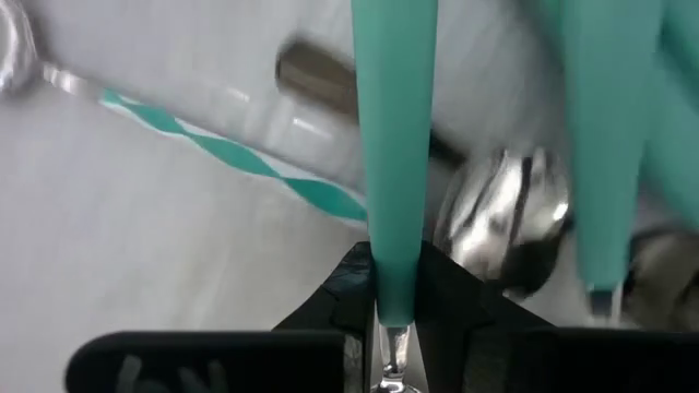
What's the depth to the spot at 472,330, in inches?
That's 2.3in.

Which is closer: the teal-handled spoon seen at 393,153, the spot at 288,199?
Pretty sure it's the teal-handled spoon seen at 393,153.

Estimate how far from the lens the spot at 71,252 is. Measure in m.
The spot at 71,252 sits about 0.120m away.

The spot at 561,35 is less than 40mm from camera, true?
no

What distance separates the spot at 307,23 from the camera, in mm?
The spot at 307,23 sits about 104mm away.

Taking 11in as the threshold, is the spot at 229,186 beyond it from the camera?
no

